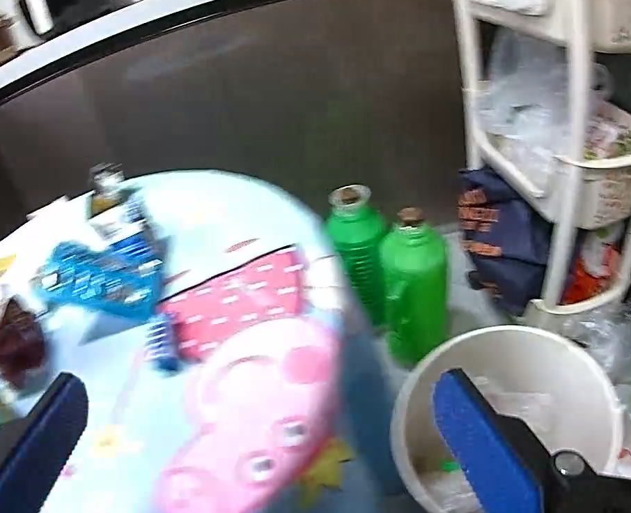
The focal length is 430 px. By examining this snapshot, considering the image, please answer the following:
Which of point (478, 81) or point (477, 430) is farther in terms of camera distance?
point (478, 81)

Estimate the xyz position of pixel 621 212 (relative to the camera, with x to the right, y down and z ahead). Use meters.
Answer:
(0.510, -0.069, 0.571)

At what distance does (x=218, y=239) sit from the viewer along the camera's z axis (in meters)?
0.40

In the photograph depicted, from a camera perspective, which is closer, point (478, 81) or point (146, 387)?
point (146, 387)

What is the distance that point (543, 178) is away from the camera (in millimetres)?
624

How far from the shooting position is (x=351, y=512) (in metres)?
0.25

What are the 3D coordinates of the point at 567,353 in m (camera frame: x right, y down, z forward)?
(0.237, 0.089, 0.341)

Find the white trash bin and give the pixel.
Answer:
(422, 411)

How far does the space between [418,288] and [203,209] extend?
441mm

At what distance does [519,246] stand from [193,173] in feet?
1.90

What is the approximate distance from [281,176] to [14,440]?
995 mm

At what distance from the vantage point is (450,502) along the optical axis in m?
0.33

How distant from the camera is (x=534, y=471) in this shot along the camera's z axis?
0.222 ft

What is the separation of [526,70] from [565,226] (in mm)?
301

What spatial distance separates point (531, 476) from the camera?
0.218 feet

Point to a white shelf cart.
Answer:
(568, 124)

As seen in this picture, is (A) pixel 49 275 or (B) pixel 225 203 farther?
(B) pixel 225 203

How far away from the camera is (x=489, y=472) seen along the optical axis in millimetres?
80

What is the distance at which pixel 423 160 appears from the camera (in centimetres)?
106.3
